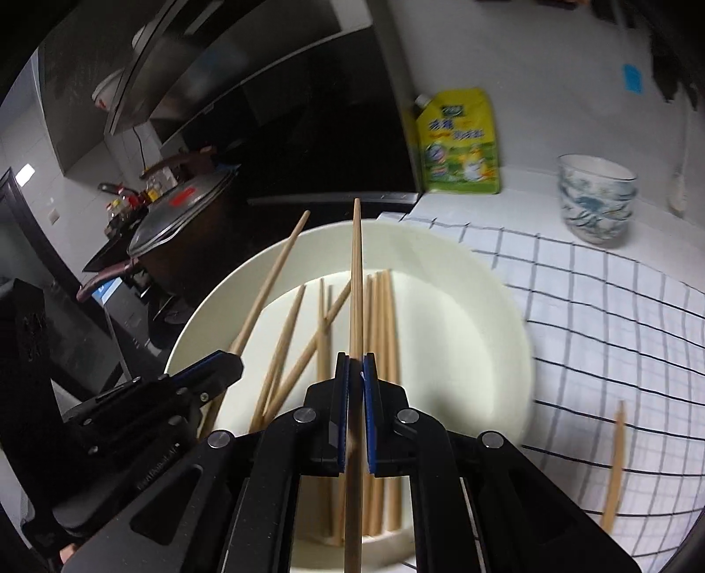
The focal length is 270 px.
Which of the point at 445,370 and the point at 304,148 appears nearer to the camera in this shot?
the point at 445,370

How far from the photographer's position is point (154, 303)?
482 mm

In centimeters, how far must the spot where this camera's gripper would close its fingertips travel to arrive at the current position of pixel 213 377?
8.1

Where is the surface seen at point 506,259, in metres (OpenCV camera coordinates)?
(0.173, -0.046, 0.270)

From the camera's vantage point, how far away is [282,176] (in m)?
0.535

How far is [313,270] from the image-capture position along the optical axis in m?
0.301

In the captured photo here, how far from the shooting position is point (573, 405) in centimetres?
15.6

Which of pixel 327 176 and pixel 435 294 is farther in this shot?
pixel 327 176

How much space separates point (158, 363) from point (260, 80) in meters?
0.522

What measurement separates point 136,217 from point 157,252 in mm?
280

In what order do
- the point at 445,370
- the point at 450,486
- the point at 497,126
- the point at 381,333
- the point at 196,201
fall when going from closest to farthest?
the point at 450,486 < the point at 445,370 < the point at 381,333 < the point at 196,201 < the point at 497,126

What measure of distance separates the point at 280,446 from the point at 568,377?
0.769 ft

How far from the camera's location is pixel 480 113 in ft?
1.010

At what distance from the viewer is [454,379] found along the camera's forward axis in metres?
0.189

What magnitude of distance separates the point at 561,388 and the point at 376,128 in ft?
1.339

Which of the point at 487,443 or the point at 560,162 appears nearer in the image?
the point at 487,443

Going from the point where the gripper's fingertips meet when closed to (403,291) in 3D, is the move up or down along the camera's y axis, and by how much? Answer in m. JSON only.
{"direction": "up", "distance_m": 0.046}

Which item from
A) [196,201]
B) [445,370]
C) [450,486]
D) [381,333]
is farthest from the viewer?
[196,201]

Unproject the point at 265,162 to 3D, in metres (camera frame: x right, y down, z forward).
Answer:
(-0.194, -0.305, 0.523)

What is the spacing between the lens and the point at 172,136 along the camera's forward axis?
0.591 m

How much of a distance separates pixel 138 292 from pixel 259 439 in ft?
2.425

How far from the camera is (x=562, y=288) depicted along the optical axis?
225 mm

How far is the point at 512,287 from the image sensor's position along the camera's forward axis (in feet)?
0.823

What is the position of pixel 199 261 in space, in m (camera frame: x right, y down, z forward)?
(-0.189, -0.048, 0.291)

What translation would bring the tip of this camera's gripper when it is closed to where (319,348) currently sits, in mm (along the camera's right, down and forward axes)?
(-32, 6, 109)

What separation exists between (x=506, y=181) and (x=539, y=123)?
0.123 meters

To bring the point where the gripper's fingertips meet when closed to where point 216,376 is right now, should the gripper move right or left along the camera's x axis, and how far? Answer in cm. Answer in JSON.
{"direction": "left", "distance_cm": 8.0}
